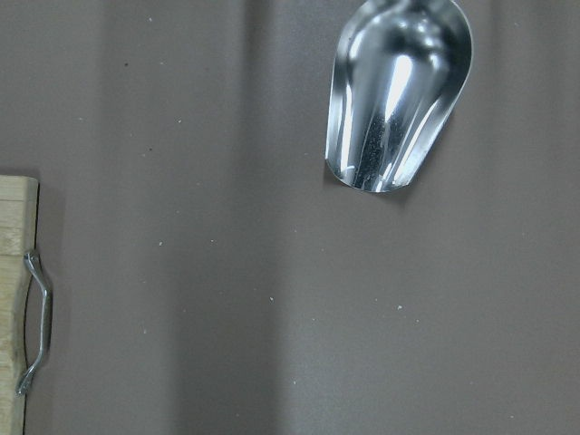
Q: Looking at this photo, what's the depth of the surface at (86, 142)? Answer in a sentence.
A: Relative to the camera, the surface at (86, 142) sits at a depth of 35.7 cm.
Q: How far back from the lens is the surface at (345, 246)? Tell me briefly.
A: The camera depth at the surface at (345, 246) is 34.1 cm.
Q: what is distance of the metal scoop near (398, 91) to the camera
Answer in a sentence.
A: The distance between the camera and the metal scoop near (398, 91) comes out to 31.6 cm.
